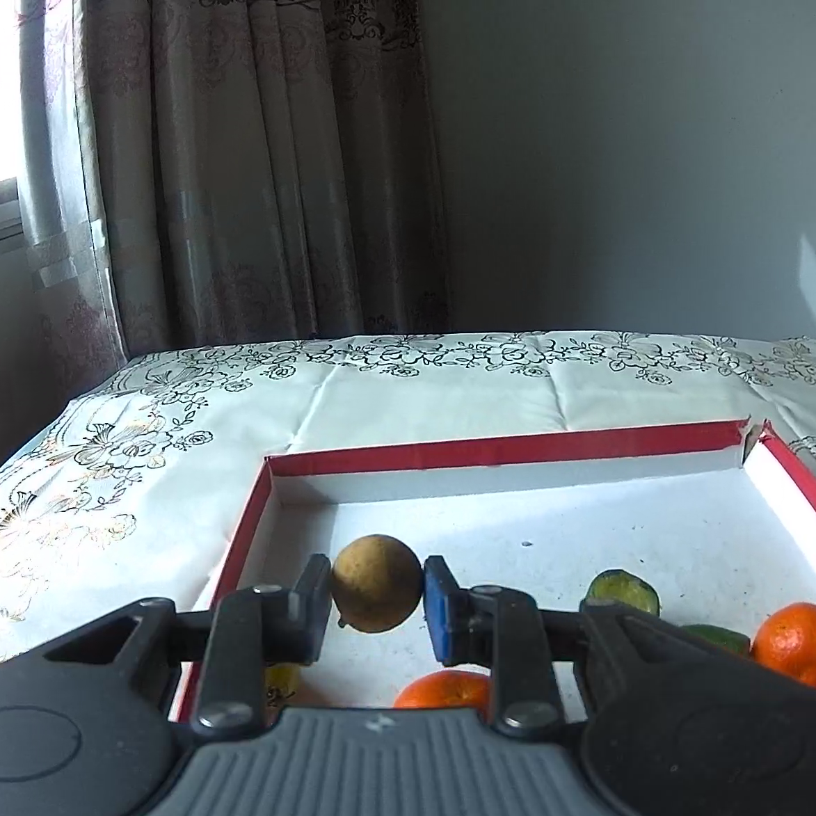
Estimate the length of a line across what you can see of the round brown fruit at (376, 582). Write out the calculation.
True size ~ 2.7 cm
Opposite edges: (376, 534), (376, 632)
Size in pixels = 632 - 534 = 98 px
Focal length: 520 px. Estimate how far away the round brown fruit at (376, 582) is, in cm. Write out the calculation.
Distance = focal length * true size / size in pixels = 520 * 2.7 / 98 = 14.3 cm
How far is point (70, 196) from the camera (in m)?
0.529
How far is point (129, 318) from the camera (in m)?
0.607
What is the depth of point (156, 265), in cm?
61.5
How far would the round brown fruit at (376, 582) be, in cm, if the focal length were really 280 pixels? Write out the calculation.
Distance = focal length * true size / size in pixels = 280 * 2.7 / 98 = 7.7 cm
